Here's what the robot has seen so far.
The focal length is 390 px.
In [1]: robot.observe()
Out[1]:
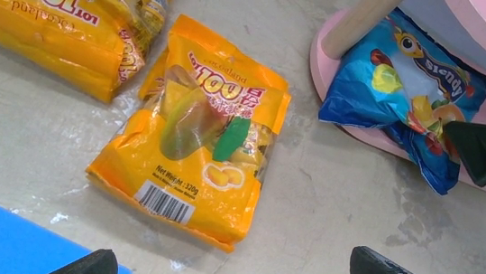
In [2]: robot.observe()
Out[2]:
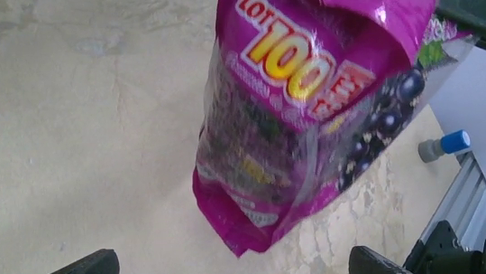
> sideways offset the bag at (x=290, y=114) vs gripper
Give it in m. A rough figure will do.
right: 0.02 m
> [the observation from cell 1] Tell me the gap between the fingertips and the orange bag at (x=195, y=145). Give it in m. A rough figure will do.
0.17 m
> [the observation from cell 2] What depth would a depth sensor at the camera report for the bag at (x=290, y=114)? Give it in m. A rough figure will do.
0.12 m
